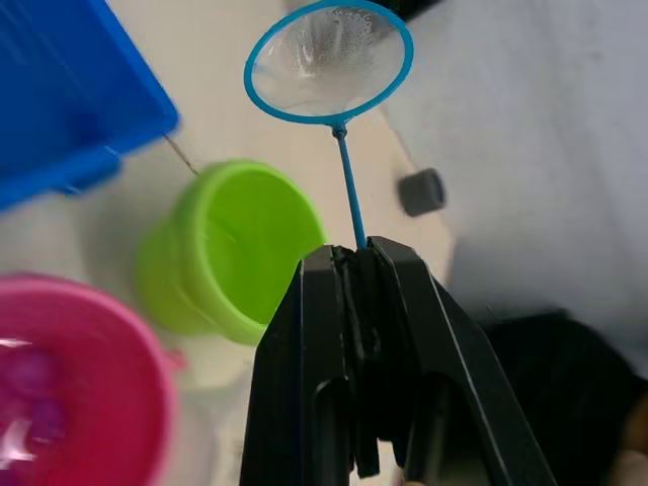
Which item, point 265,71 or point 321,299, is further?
point 265,71

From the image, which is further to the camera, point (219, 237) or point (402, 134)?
point (402, 134)

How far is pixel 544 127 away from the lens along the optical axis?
553 mm

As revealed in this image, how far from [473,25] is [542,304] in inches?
22.60

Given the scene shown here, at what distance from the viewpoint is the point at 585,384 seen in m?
0.803

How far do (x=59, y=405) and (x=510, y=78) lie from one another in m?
0.594

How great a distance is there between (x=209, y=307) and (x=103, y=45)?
166mm

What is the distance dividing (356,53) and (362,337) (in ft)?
0.486

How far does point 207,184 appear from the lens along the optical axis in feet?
0.729

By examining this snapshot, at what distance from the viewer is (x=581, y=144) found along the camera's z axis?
0.547 meters

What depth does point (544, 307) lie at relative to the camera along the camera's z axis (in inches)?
32.26

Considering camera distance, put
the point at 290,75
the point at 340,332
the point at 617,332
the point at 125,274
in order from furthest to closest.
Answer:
the point at 617,332 > the point at 125,274 > the point at 290,75 > the point at 340,332

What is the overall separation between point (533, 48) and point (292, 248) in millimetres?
445

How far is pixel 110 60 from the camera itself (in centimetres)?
23.3

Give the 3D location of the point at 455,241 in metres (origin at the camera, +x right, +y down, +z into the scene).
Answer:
(0.246, 0.003, 0.750)

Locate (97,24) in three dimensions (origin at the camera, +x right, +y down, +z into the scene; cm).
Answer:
(-12.9, -12.3, 22.3)

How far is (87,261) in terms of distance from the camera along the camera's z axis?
0.787 feet

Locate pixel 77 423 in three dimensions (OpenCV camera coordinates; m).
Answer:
(-0.123, 0.091, 0.195)

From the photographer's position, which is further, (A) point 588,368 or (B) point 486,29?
(A) point 588,368

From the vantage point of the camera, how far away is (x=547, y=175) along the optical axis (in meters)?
0.595

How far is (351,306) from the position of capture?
0.231 ft

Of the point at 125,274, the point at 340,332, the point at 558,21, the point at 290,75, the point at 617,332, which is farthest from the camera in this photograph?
the point at 617,332
